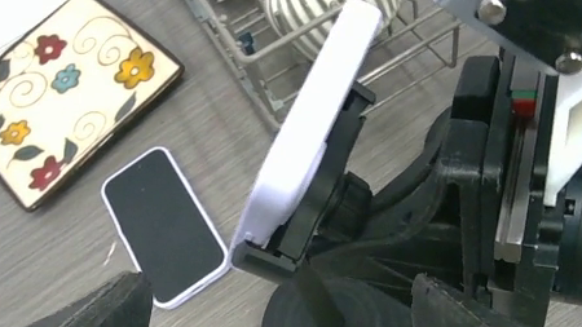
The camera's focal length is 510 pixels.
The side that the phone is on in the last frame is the left.
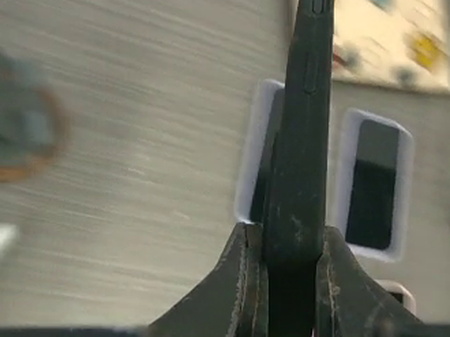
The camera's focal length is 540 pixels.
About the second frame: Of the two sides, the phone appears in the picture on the right.
